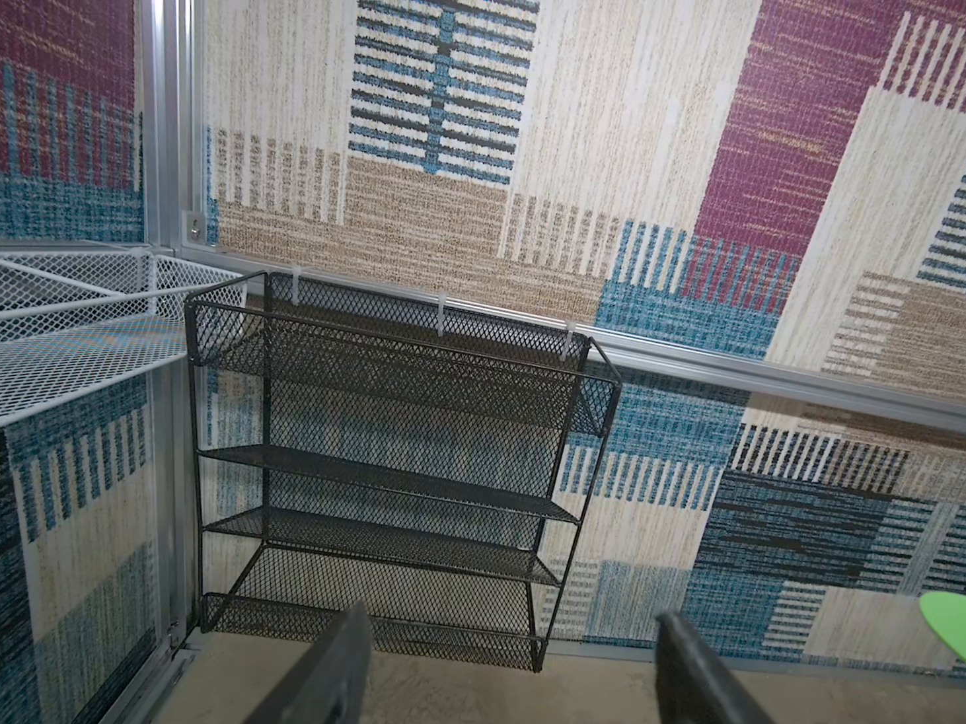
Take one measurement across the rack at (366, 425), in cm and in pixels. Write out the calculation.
Actual size ≈ 40.7 cm
Edges: (198, 445), (554, 490)
Size in pixels = √((554 - 198)² + (490 - 445)²) = 359 px
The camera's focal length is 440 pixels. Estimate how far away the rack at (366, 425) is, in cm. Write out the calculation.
Distance from the camera = focal length × actual size / size in pixels = 440 × 40.7 / 359 = 49.9 cm
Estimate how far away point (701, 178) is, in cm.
45.6
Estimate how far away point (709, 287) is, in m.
0.494
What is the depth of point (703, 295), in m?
0.497
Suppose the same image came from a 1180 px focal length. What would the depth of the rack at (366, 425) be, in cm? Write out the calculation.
Distance from the camera = focal length × actual size / size in pixels = 1180 × 40.7 / 359 = 133.8 cm
